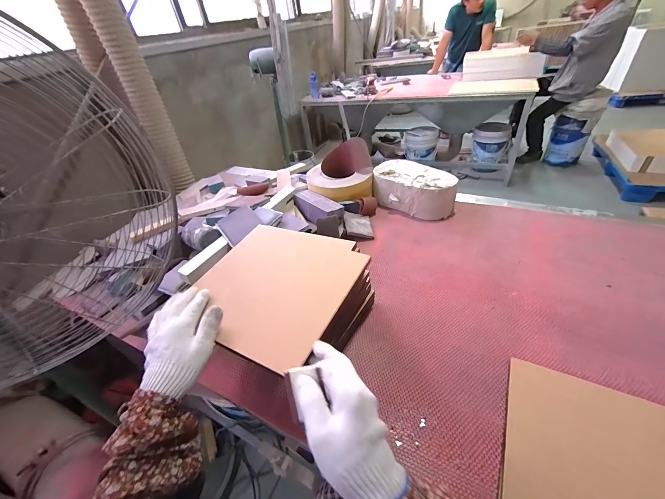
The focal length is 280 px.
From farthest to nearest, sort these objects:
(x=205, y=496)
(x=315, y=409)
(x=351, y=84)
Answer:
(x=351, y=84) > (x=205, y=496) > (x=315, y=409)

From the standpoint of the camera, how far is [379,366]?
0.58 m

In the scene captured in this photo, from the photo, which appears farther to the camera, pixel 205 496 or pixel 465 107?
pixel 465 107

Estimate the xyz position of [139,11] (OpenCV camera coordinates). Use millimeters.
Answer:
(-1011, -1243, 1485)

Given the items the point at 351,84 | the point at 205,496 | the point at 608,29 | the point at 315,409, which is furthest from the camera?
the point at 351,84

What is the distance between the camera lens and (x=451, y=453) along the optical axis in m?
0.45

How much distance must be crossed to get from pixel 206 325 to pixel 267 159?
2291 mm

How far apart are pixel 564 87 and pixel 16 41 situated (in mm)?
2875

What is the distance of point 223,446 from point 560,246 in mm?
1326

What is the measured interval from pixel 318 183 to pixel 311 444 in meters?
0.86

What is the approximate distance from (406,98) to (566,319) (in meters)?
2.02

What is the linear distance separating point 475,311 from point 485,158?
6.602 feet

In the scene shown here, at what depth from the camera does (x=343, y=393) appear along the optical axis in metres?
0.28

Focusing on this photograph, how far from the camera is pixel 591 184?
193.5 centimetres

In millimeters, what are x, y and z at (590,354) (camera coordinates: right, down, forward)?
(492, 200, 540)

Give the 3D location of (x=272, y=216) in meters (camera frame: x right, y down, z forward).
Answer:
(-0.181, -0.100, 0.855)

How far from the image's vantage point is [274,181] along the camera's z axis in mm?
1139

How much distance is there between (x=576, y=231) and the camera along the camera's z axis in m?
0.81

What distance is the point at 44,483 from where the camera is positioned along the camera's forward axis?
30.41 inches

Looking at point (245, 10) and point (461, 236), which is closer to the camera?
point (461, 236)

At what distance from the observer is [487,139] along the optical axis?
219.1 cm

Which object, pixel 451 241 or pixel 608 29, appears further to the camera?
pixel 608 29

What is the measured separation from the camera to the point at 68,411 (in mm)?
1033
